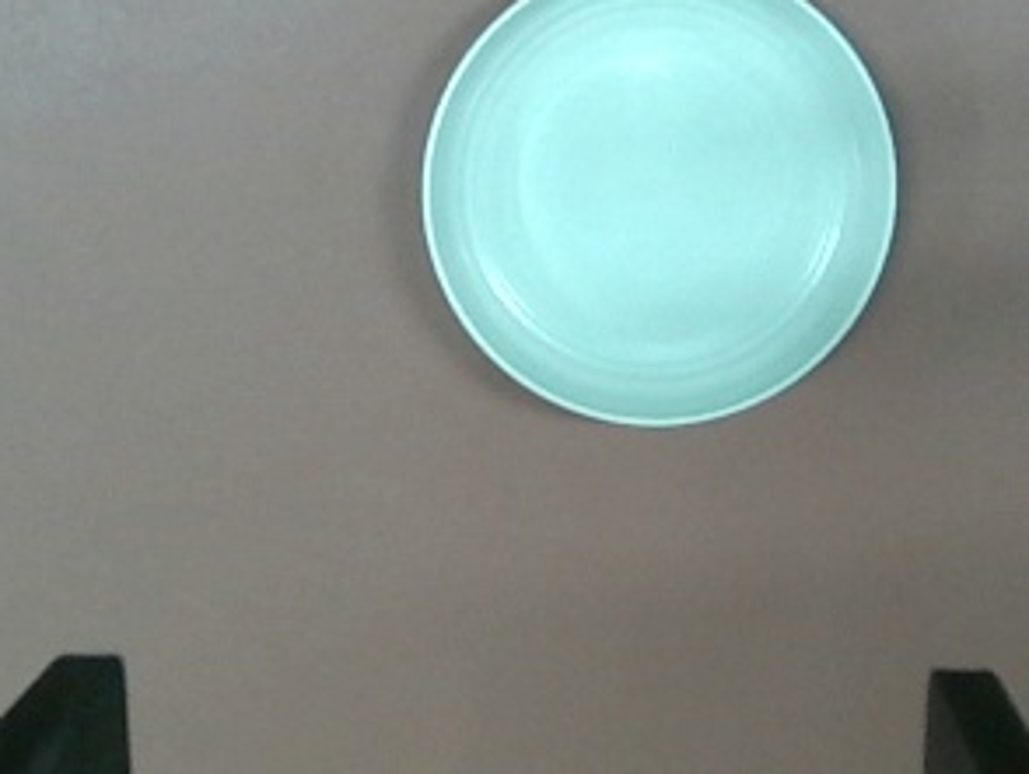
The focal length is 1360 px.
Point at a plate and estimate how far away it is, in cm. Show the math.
Pixel: (659, 162)
Opposite edges: (492, 356), (826, 22)
Apparent size = sqrt((826 - 492)^2 + (356 - 22)^2) = 472 px
Physical size: about 18.5 cm
Distance from the camera = focal length * physical size / apparent size = 1360 * 18.5 / 472 = 53.3 cm
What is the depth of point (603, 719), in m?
0.572
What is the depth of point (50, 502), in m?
0.561
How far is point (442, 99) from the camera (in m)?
0.530
